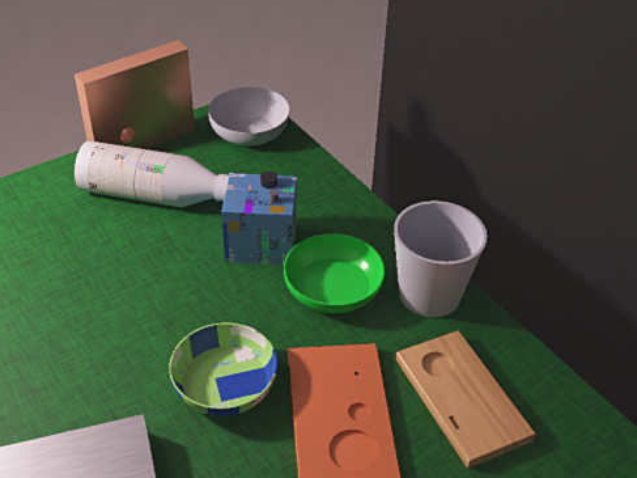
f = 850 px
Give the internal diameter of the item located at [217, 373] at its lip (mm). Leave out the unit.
94
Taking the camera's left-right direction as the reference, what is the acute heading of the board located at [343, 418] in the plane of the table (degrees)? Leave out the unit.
85
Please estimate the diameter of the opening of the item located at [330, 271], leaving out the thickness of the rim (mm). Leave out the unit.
98
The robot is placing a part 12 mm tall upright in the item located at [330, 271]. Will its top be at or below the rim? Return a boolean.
true
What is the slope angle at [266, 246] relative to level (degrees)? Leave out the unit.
90
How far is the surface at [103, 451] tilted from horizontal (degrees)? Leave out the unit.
0
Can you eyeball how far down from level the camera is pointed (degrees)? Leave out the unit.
43
